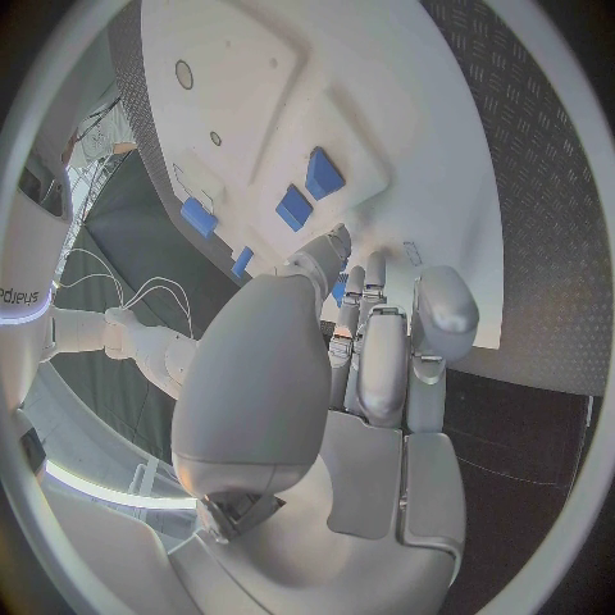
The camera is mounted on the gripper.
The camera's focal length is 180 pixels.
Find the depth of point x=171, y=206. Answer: I'd estimate 40.4 cm.
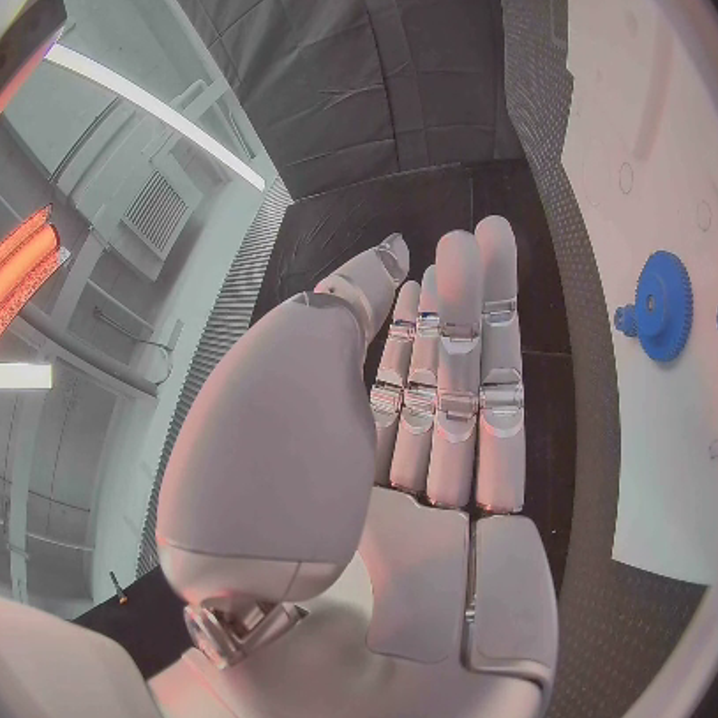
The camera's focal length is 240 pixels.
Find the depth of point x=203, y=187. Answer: I'd estimate 174.1 cm.
